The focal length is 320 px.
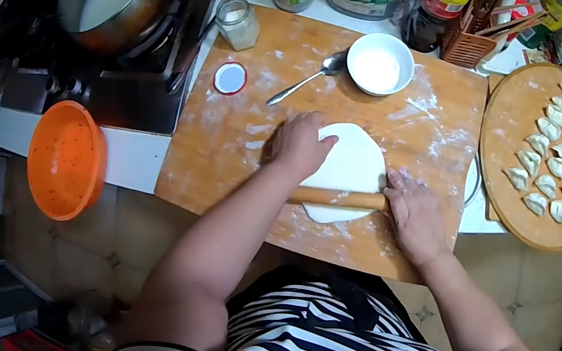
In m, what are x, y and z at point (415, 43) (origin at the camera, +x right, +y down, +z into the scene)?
(0.254, -0.255, 0.541)

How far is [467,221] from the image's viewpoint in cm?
52.6

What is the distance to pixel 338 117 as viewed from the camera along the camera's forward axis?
56.4cm

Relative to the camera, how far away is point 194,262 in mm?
324

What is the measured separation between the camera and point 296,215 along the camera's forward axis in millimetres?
555

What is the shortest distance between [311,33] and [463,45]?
295 mm

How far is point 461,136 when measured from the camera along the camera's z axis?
0.53 m

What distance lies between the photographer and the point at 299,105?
57.8 cm

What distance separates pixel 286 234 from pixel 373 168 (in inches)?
7.38

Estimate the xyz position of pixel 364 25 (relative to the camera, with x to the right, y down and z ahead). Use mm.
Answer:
(163, -305, 587)

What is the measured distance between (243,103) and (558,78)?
2.248 feet

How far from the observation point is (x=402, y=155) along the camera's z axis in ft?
1.77

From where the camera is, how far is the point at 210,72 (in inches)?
23.50

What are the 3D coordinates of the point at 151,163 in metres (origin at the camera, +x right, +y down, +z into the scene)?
(-0.264, -0.017, 0.611)

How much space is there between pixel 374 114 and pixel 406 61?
114mm

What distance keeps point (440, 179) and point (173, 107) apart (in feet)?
1.73

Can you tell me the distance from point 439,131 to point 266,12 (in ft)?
1.39

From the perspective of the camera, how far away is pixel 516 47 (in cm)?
53.2
